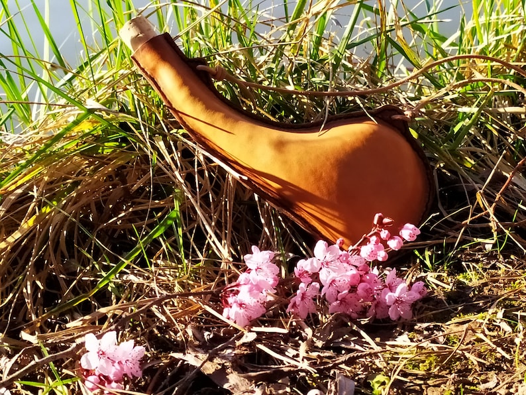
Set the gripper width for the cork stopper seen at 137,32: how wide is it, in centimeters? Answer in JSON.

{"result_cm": 2.3}

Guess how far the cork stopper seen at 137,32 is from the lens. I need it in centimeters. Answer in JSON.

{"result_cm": 53.8}

